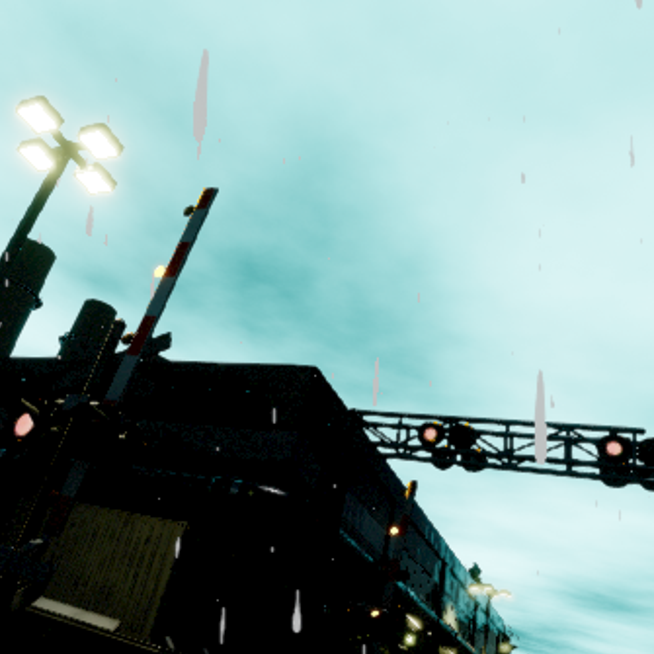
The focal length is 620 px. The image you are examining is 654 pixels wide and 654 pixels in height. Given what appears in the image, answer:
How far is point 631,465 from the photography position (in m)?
15.1

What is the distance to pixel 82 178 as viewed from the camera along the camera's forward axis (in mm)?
13069

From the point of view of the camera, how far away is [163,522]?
1466cm

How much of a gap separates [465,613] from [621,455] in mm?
33655

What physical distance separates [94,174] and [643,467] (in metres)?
13.7

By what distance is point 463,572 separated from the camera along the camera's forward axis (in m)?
41.9

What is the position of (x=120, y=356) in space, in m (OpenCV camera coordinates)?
(-2.83, 0.41, 8.18)

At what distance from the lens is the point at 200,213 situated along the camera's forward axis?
9.03 metres

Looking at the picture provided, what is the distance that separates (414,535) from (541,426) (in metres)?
33.0

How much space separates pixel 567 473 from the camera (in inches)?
638

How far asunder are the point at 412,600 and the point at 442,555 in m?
10.3

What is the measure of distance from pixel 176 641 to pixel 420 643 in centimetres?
2339

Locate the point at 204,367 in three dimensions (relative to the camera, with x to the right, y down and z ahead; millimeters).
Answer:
(-4701, 1565, 22964)

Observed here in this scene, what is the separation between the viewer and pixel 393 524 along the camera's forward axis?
1139 inches

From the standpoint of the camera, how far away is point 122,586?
14.1 m

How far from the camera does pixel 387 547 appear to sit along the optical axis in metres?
28.3

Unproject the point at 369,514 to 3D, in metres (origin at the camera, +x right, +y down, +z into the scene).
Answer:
(1.66, 7.98, 26.85)
